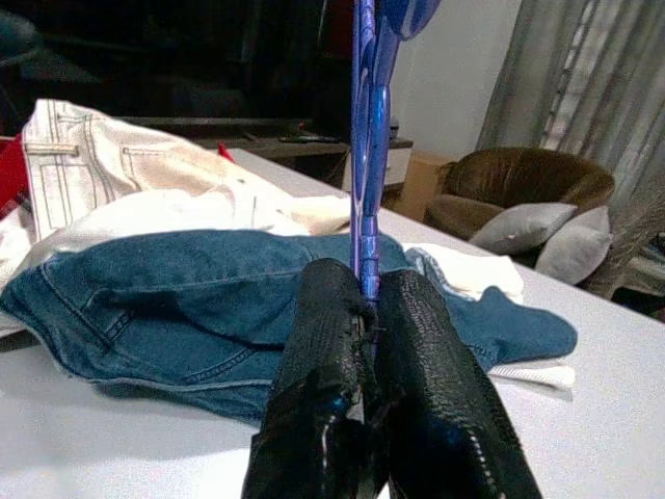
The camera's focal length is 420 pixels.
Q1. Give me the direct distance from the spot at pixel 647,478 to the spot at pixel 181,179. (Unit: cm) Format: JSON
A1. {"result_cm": 54.0}

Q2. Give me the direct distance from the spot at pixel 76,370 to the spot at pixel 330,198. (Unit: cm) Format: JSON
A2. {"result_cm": 44.4}

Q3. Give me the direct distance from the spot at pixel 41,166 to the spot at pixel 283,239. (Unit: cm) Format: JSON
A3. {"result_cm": 29.8}

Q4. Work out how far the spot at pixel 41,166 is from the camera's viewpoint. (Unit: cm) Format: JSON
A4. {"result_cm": 45.7}

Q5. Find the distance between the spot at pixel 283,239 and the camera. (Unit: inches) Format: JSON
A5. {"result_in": 14.4}

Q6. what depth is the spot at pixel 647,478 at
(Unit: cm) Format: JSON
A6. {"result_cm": 30.9}

